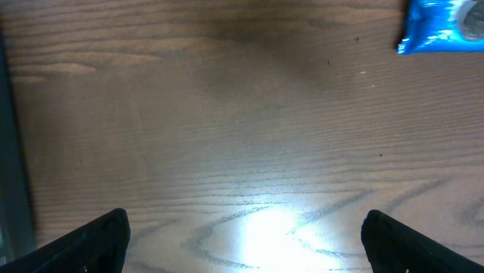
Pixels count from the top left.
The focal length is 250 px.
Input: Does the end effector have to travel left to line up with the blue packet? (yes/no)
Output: No
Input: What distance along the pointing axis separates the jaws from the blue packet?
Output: 19 centimetres
